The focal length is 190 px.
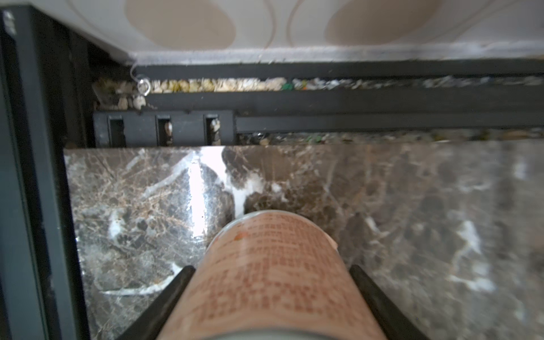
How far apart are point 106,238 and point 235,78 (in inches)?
5.00

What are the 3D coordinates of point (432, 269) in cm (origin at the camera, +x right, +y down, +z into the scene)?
(9.4, 5.3, 10.9)

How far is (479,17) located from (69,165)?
242 mm

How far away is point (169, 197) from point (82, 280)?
0.072 m

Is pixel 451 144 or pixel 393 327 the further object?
pixel 451 144

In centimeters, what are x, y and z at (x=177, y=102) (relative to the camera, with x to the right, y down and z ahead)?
(-6.9, -4.8, 14.4)

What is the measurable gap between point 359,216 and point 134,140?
14.2 centimetres

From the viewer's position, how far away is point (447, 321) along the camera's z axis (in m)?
0.113

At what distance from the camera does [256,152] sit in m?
0.101

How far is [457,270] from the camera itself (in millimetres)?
109

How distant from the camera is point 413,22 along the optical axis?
11.0cm

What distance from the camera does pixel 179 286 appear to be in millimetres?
73

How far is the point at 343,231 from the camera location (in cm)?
10.6

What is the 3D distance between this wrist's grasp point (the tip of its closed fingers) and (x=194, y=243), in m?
0.045

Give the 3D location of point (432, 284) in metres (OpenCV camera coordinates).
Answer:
(0.095, 0.062, 0.110)

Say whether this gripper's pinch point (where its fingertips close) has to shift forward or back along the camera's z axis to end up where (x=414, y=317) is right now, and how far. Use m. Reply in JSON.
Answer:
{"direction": "back", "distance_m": 0.030}

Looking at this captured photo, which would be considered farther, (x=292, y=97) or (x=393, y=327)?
(x=292, y=97)

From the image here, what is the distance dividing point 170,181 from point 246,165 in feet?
0.138

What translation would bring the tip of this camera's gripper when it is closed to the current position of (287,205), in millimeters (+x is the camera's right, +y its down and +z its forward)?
(11, -33, 11)

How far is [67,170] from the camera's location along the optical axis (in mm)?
103

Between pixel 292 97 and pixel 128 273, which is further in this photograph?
pixel 292 97

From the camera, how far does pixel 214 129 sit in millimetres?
122

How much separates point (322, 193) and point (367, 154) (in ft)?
0.101

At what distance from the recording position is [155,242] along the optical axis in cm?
10.7

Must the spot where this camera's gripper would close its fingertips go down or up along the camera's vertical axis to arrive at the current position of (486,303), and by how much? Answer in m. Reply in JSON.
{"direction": "down", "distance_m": 0.022}
